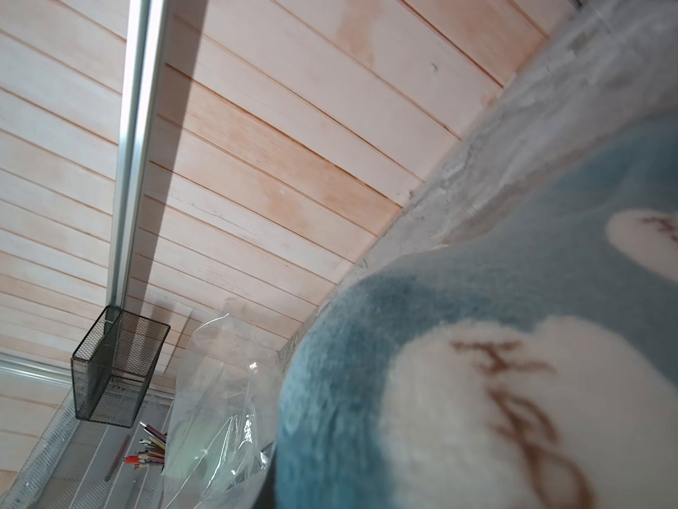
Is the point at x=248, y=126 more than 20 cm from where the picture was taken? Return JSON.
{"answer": true}
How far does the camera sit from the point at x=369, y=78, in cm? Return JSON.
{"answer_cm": 33}
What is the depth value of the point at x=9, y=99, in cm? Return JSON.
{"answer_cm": 35}
